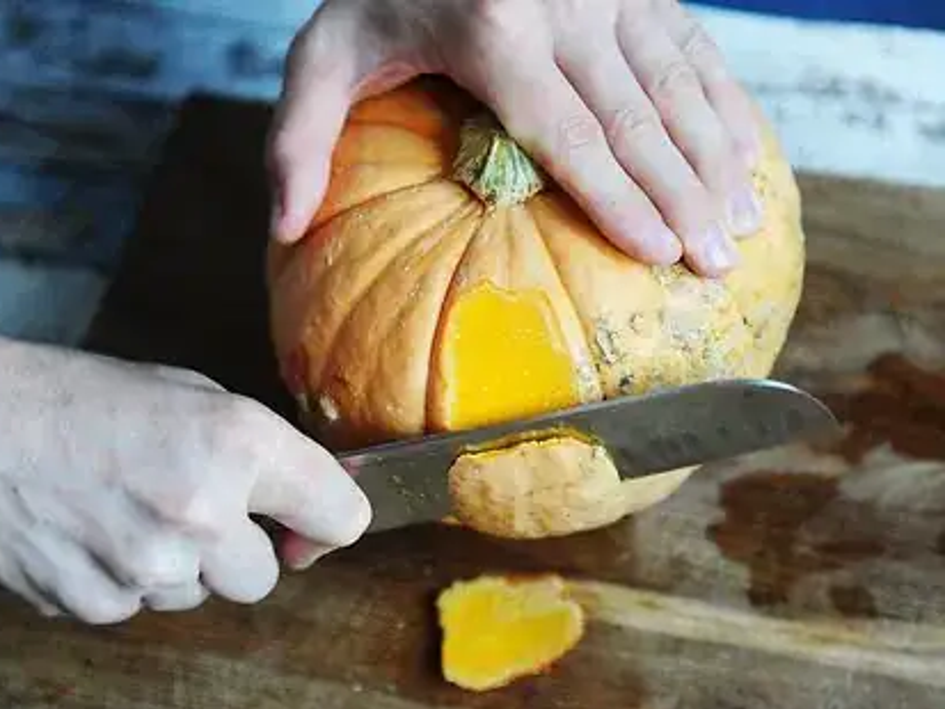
what depth is the piece of squash peel near (x=504, y=630) at
Use cm.
85.9
How wide is the piece of squash peel near (x=504, y=630) from the gripper's point of view in cm?
3.8
For a two-finger grasp, how wide is the pumpkin near (x=504, y=307) in cm?
17.7
Let me check the distance from the pumpkin near (x=504, y=307) to the knife blade near (x=605, y=421). Use cm.
5.2
